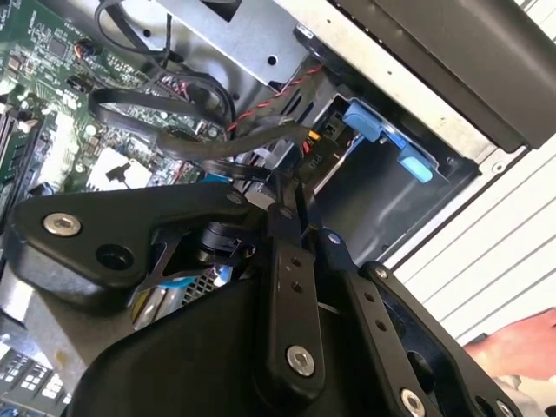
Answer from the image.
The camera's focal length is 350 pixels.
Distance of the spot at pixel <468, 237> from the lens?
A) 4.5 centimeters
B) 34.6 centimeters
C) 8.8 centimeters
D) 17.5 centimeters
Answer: B
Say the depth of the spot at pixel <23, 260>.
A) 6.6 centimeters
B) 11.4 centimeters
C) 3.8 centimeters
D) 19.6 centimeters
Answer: A
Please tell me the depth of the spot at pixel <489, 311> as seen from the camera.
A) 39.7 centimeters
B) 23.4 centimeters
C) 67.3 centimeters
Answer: A
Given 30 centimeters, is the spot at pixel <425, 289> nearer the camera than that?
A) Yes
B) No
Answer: B
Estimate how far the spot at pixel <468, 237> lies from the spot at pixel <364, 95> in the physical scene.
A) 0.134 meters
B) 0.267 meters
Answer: B
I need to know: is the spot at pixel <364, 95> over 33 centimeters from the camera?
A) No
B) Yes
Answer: A
